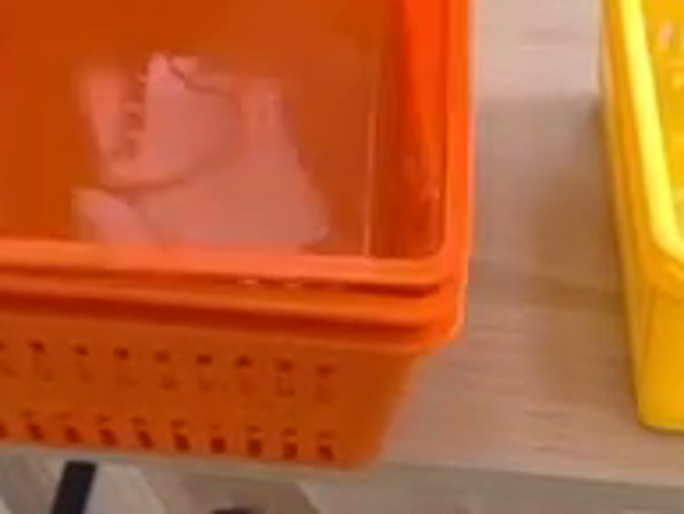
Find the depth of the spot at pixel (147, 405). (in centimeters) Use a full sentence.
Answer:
From the viewpoint of this photo, the spot at pixel (147, 405) is 22 centimeters away.
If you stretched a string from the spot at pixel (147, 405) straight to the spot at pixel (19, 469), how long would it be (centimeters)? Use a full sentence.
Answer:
The vector from the spot at pixel (147, 405) to the spot at pixel (19, 469) has a length of 22 centimeters.
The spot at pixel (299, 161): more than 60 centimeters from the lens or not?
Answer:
Nope.
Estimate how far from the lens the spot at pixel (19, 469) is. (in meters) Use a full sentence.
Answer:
The z-distance from the camera to the spot at pixel (19, 469) is 0.42 meters.
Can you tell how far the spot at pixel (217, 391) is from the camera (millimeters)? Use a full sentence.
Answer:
In camera coordinates, the spot at pixel (217, 391) has a depth of 210 millimeters.
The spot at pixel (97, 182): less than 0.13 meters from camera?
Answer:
Nope.
